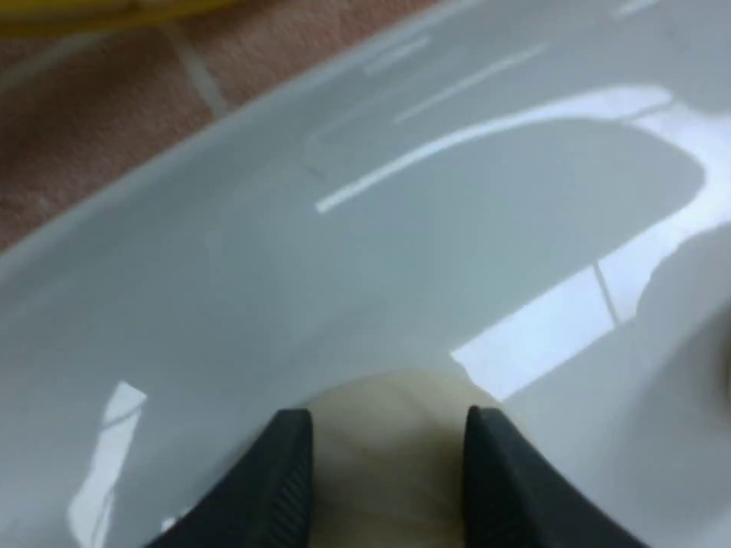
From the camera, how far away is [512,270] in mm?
131

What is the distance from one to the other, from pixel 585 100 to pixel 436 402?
0.201 feet

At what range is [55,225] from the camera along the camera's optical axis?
106 millimetres

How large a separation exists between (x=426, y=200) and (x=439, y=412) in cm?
3.9

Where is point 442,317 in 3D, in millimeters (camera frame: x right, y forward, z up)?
(14, 129, -8)

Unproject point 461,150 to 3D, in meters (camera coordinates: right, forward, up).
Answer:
(0.017, 0.122, 0.022)

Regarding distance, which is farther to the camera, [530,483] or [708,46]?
[708,46]

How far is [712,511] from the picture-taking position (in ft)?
0.568

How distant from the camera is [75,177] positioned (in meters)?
0.105

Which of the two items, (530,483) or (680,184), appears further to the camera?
(680,184)

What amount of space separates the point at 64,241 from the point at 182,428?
3.7 cm

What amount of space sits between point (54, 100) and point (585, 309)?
103mm

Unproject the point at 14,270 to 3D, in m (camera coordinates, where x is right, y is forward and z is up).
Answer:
(-0.054, 0.105, 0.001)

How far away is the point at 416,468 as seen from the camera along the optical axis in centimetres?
11.9

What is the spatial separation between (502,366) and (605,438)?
0.036 m

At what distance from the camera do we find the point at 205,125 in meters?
0.109

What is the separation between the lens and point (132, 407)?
4.56 inches

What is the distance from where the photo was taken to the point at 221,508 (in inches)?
3.25

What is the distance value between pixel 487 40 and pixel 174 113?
0.053 m

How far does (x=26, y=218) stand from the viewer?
10.5cm
